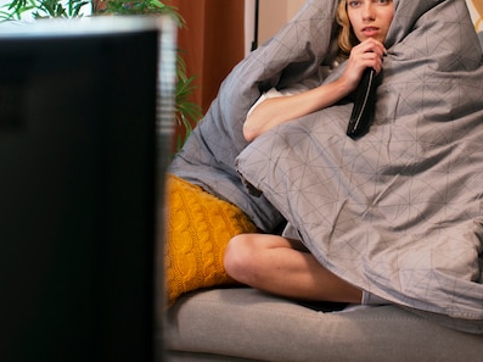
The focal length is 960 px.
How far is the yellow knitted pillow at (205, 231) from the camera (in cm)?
217.0
